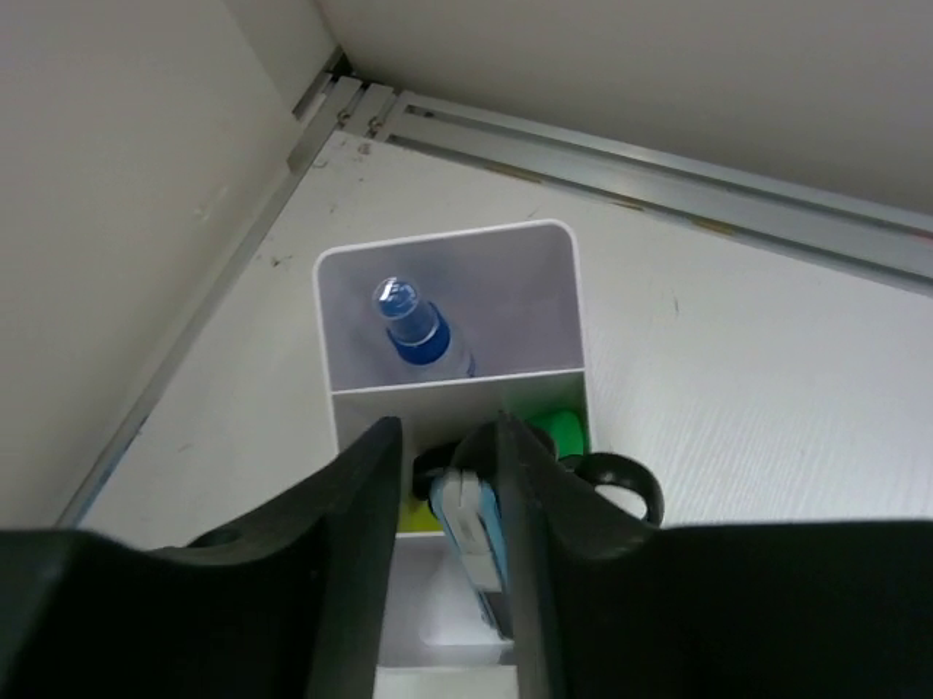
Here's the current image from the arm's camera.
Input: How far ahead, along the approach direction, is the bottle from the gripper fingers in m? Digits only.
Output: 0.061
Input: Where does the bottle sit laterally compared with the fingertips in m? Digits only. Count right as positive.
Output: -0.010
